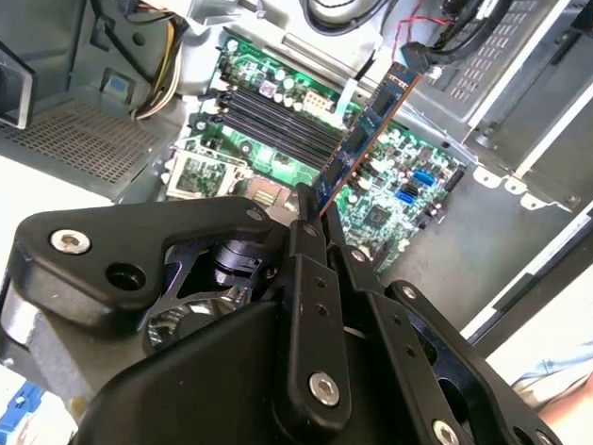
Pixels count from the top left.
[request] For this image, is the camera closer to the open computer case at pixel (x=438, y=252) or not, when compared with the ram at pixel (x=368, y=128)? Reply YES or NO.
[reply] NO
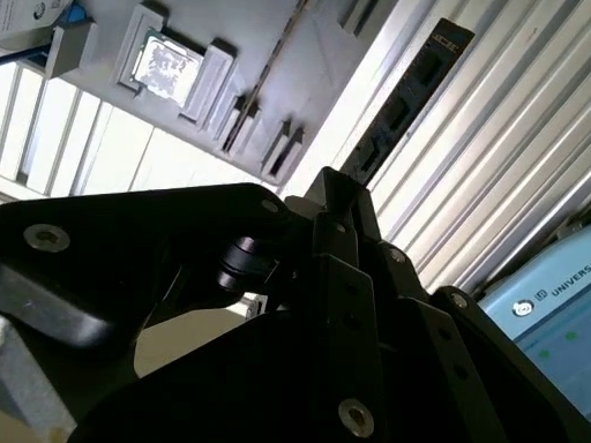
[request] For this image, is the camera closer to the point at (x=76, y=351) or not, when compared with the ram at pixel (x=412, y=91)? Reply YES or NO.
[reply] YES
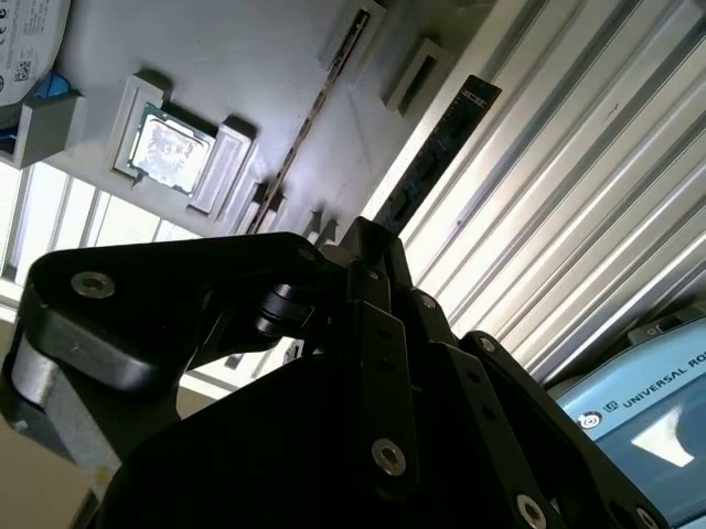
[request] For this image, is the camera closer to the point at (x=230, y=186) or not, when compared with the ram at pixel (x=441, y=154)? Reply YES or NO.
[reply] NO
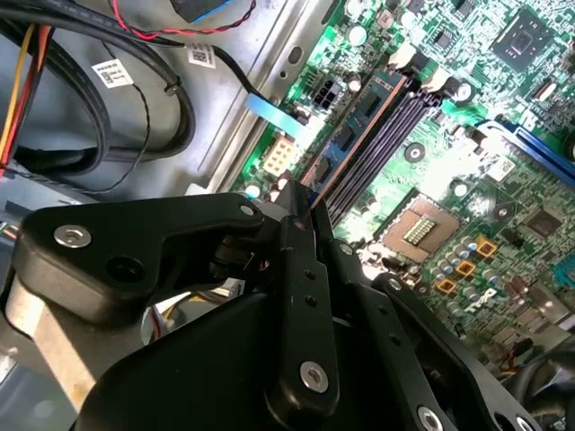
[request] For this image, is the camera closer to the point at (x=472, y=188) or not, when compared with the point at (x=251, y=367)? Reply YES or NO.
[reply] NO
